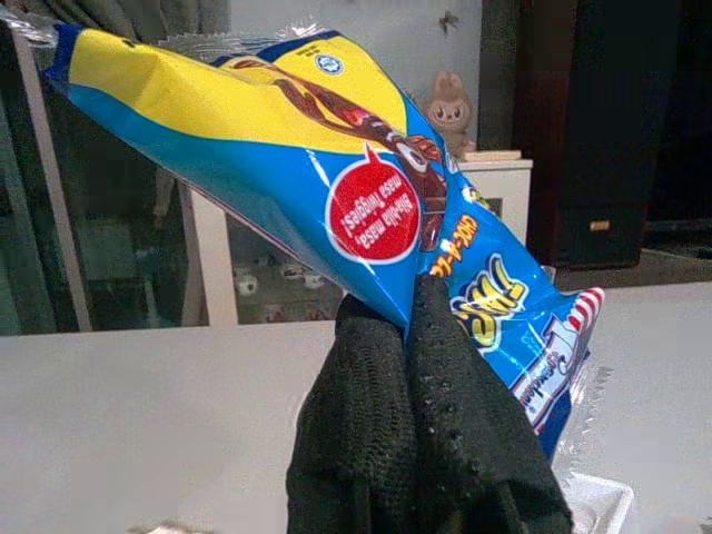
measured depth of the bag at column 335, row 189 (inches)	3.1
depth reading for the point at column 284, row 211 (inches)	3.0
closest to lens, the point at column 264, row 68 or the point at column 274, row 313	point at column 264, row 68
distant one of the point at column 116, row 22, the point at column 193, row 128	point at column 116, row 22
